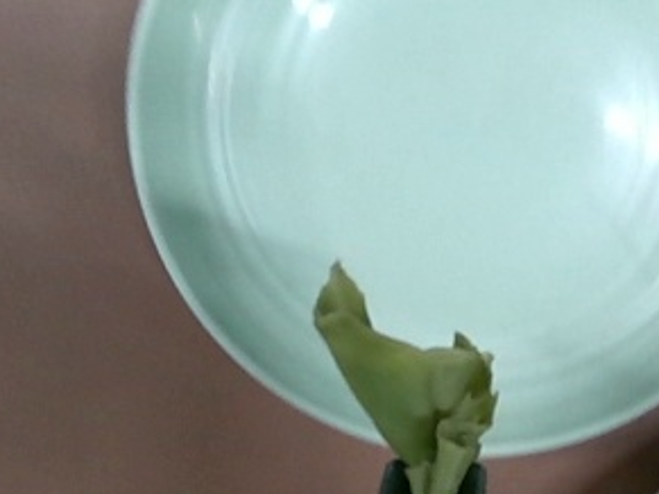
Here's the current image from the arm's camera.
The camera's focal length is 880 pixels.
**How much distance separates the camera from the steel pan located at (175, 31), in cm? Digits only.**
can't see any steel pan

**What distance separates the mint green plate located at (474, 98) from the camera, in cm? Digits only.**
26

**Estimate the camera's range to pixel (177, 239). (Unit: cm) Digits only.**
27

